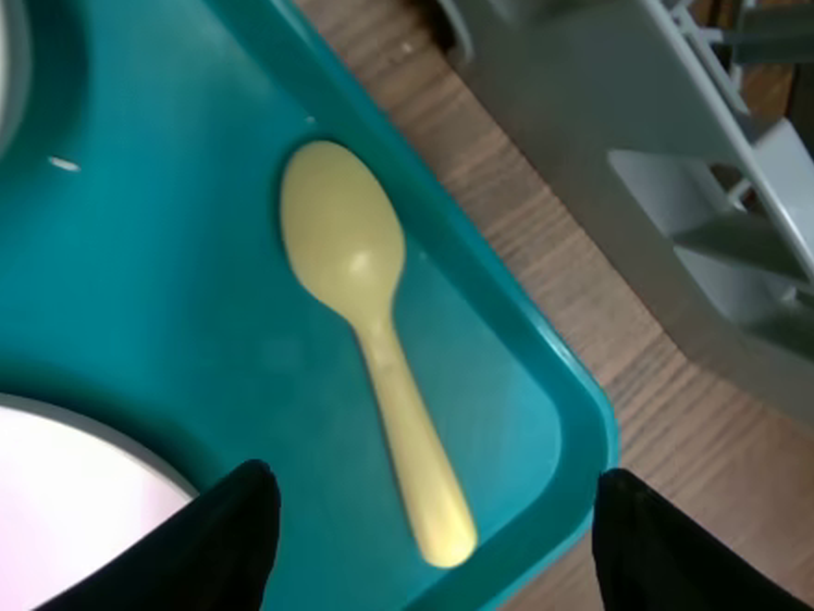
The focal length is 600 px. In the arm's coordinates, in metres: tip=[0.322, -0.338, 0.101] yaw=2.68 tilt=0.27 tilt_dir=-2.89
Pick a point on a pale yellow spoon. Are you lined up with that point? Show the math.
Pale yellow spoon: pixel (339, 224)
Spot straight below the gripper: (373, 304)
Error right in the picture ≈ -0.010 m
Error up in the picture ≈ 0.026 m
Picture right, in the arm's axes = (cos(yaw), sin(yaw)) = (cos(2.68), sin(2.68)) = (-0.895, 0.445)
Picture up, in the arm's axes = (-sin(yaw), cos(yaw)) = (-0.445, -0.895)
Move = error right · picture right + error up · picture up = -0.010 · (-0.895, 0.445) + 0.026 · (-0.445, -0.895) = (-0.003, -0.028) m
New position = tip + move = (0.322, -0.338) + (-0.003, -0.028) = (0.319, -0.366) m
Length of the move = √((-0.003)² + (-0.028)²) = 0.028 m
Lined up (within 0.02 m)? 0.028 ≥ 0.02, so no
